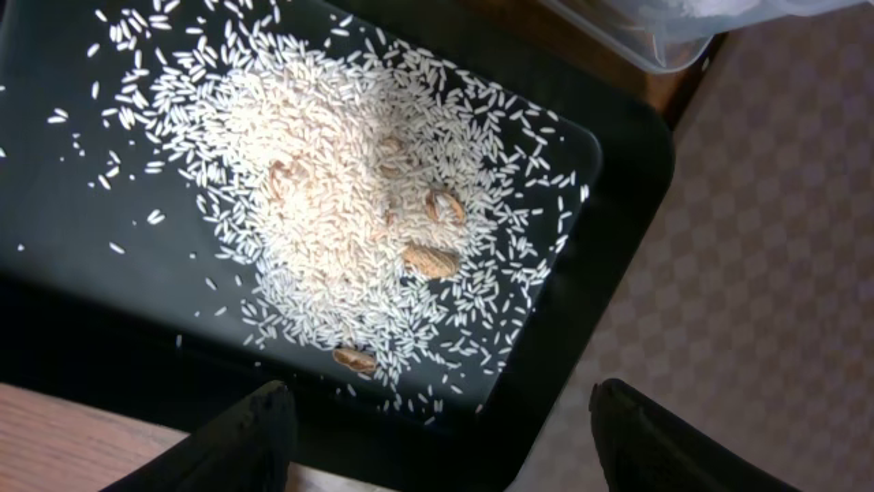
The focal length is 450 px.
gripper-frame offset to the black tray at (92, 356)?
5.7in to the left, 1.9in down and 2.8in forward
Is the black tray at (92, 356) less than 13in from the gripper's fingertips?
Yep
